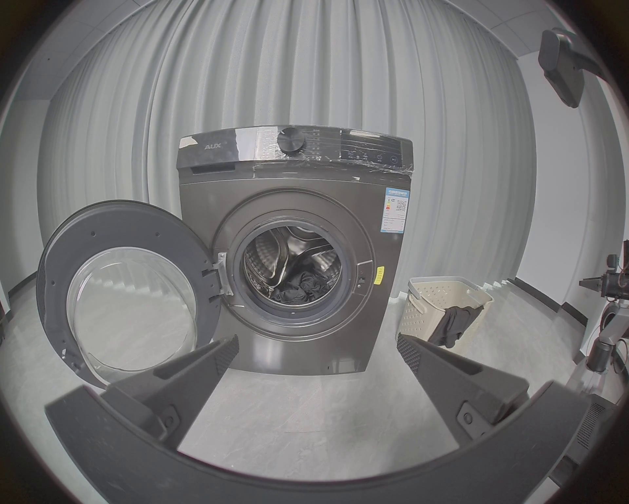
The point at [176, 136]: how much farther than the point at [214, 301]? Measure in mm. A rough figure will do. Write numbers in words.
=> Two hundred eighty-four millimetres
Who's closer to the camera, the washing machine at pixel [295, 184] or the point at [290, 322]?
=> The washing machine at pixel [295, 184]
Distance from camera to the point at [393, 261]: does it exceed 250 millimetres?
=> Yes
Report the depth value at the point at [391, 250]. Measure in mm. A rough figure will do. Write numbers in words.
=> Four hundred thirty-one millimetres
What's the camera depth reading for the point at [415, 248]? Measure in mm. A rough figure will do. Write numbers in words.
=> One thousand sixty-four millimetres
